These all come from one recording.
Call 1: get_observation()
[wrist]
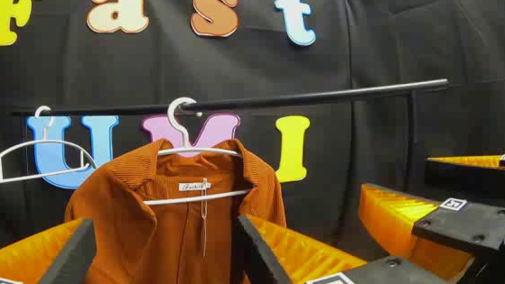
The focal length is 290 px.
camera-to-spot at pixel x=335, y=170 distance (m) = 1.348
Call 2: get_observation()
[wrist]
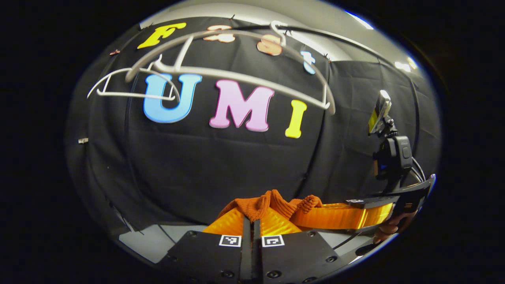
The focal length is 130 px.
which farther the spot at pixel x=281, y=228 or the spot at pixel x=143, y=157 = spot at pixel x=143, y=157
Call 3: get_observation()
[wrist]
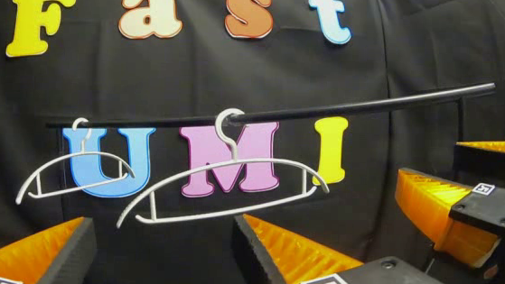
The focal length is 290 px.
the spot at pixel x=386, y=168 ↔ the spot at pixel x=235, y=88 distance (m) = 0.858
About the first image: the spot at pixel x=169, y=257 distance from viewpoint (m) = 0.482
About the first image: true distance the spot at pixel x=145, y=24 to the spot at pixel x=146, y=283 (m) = 0.987
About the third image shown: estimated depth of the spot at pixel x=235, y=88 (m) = 1.028
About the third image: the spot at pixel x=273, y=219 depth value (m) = 1.101
